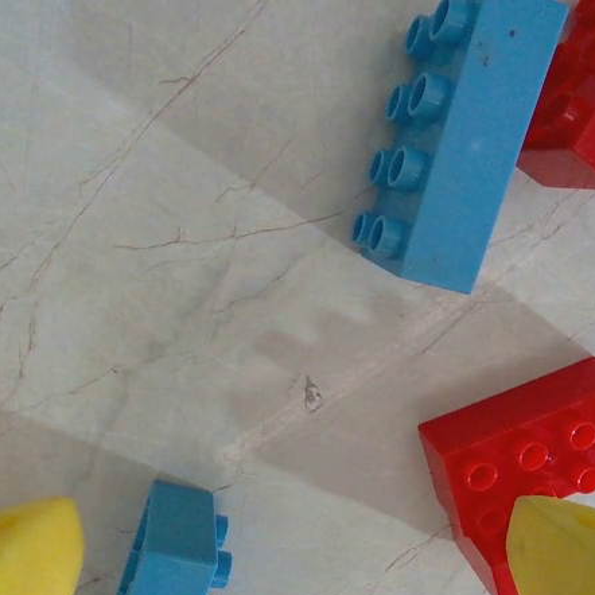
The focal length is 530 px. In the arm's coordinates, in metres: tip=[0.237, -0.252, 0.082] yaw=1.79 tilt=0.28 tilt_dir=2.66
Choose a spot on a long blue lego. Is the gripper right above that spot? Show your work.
Long blue lego: pixel (482, 54)
Spot straight below the gripper: (253, 392)
Offset right in the picture ≈ 0.045 m
Offset up in the picture ≈ 0.084 m
Picture right, in the arm's axes = (cos(yaw), sin(yaw)) = (cos(1.79), sin(1.79)) = (-0.217, 0.976)
Picture up, in the arm's axes = (-sin(yaw), cos(yaw)) = (-0.976, -0.217)
Move = offset right × picture right + offset up × picture up = 0.045 × (-0.217, 0.976) + 0.084 × (-0.976, -0.217) = (-0.092, 0.026) m
Goal = tip + move = (0.237, -0.252) + (-0.092, 0.026) = (0.145, -0.226) m
Distance to move = √((-0.092)² + 0.026²) = 0.096 m
Lined up (within 0.02 m)? 0.096 ≥ 0.02, so no
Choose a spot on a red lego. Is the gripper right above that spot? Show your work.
Red lego: pixel (563, 431)
Spot straight below the gripper: (253, 392)
Offset right in the picture ≈ 0.087 m
Offset up in the picture ≈ -0.011 m
Picture right, in the arm's axes = (cos(yaw), sin(yaw)) = (cos(1.79), sin(1.79)) = (-0.217, 0.976)
Picture up, in the arm's axes = (-sin(yaw), cos(yaw)) = (-0.976, -0.217)
Move = offset right × picture right + offset up × picture up = 0.087 × (-0.217, 0.976) + (-0.011) × (-0.976, -0.217) = (-0.008, 0.087) m
Goal = tip + move = (0.237, -0.252) + (-0.008, 0.087) = (0.229, -0.165) m
Distance to move = √((-0.008)² + 0.087²) = 0.087 m
Lined up (within 0.02 m)? 0.087 ≥ 0.02, so no
